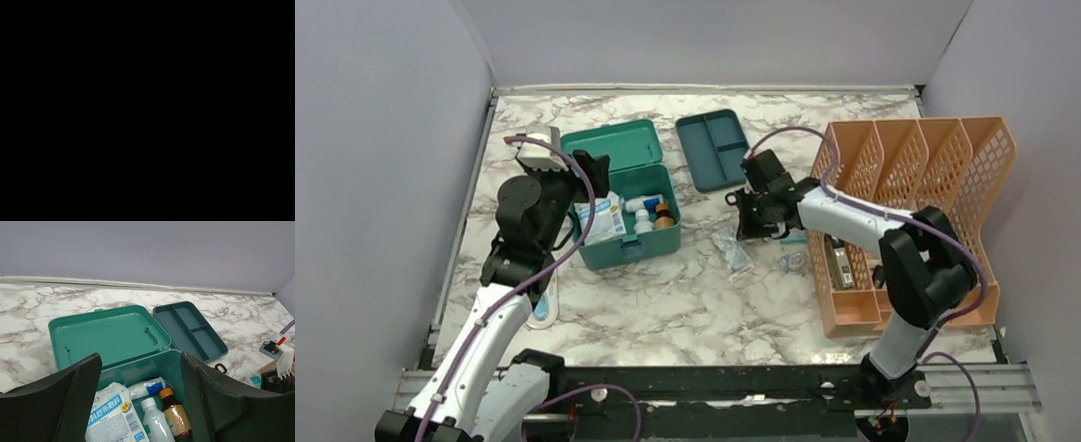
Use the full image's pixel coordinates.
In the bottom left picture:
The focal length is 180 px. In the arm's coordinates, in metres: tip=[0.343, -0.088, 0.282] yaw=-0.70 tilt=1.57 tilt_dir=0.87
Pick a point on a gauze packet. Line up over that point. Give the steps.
Gauze packet: pixel (112, 416)
Going straight down, the gripper lands at: (116, 419)
Gap right in the image ≈ -0.006 m
Gap up in the image ≈ 0.004 m
Image right, in the arm's axes = (cos(yaw), sin(yaw)) = (cos(-0.70), sin(-0.70)) = (0.765, -0.644)
Image up, in the arm's axes = (-sin(yaw), cos(yaw)) = (0.644, 0.765)
Move = gap right × image right + gap up × image up = -0.006 × (0.765, -0.644) + 0.004 × (0.644, 0.765) = (-0.002, 0.007) m
Target = tip + move = (0.343, -0.088) + (-0.002, 0.007) = (0.341, -0.081) m
Length of the move = √((-0.002)² + 0.007²) = 0.007 m
Lined up before moving (within 0.02 m)? 0.007 < 0.02, so yes
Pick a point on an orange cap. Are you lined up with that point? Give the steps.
Orange cap: pixel (166, 393)
Going straight down, the gripper lands at: (116, 419)
Gap right in the image ≈ 0.100 m
Gap up in the image ≈ 0.066 m
Image right, in the arm's axes = (cos(yaw), sin(yaw)) = (cos(-0.70), sin(-0.70)) = (0.765, -0.644)
Image up, in the arm's axes = (-sin(yaw), cos(yaw)) = (0.644, 0.765)
Move = gap right × image right + gap up × image up = 0.100 × (0.765, -0.644) + 0.066 × (0.644, 0.765) = (0.119, -0.014) m
Target = tip + move = (0.343, -0.088) + (0.119, -0.014) = (0.462, -0.102) m
Length of the move = √(0.119² + (-0.014)²) = 0.120 m
Lined up (within 0.02 m)? 0.120 ≥ 0.02, so no
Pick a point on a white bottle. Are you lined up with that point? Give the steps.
White bottle: pixel (154, 421)
Going straight down, the gripper lands at: (116, 419)
Gap right in the image ≈ 0.072 m
Gap up in the image ≈ 0.008 m
Image right, in the arm's axes = (cos(yaw), sin(yaw)) = (cos(-0.70), sin(-0.70)) = (0.765, -0.644)
Image up, in the arm's axes = (-sin(yaw), cos(yaw)) = (0.644, 0.765)
Move = gap right × image right + gap up × image up = 0.072 × (0.765, -0.644) + 0.008 × (0.644, 0.765) = (0.060, -0.040) m
Target = tip + move = (0.343, -0.088) + (0.060, -0.040) = (0.403, -0.128) m
Length of the move = √(0.060² + (-0.040)²) = 0.072 m
Lined up (within 0.02 m)? 0.072 ≥ 0.02, so no
